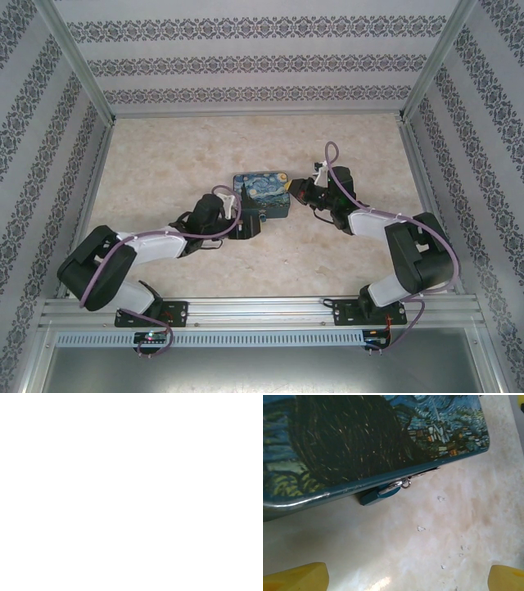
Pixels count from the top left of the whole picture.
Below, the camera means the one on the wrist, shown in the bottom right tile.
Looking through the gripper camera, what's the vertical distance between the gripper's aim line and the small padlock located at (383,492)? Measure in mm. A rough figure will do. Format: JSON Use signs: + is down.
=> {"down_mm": -25}
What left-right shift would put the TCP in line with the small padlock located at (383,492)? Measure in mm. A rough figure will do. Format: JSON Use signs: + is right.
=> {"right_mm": -18}
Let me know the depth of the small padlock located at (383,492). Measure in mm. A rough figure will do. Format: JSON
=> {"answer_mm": 128}
